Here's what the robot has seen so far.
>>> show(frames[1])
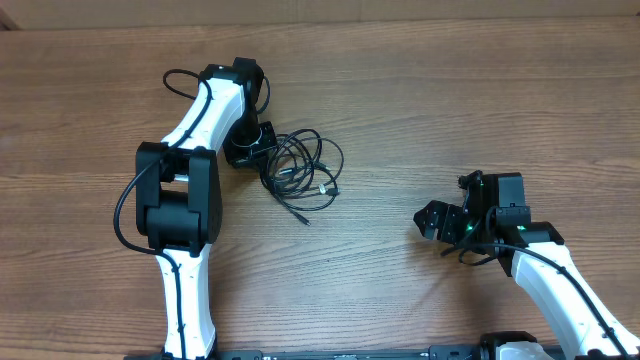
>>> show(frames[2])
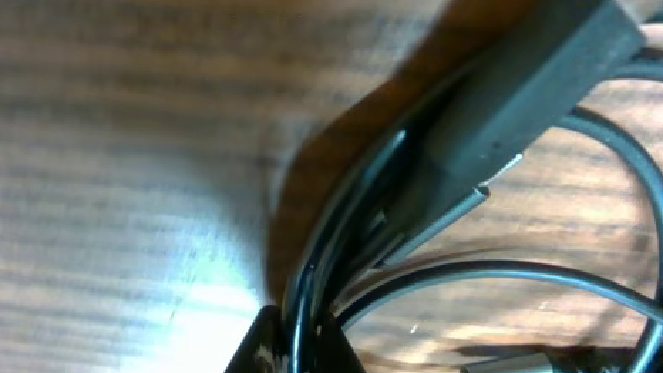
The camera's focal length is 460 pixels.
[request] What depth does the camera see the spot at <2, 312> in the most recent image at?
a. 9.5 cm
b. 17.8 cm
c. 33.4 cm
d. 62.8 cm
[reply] a.
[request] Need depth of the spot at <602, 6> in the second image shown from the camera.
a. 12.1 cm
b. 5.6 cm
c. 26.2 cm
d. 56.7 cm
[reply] b.
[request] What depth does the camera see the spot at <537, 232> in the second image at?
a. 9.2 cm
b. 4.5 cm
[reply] a.
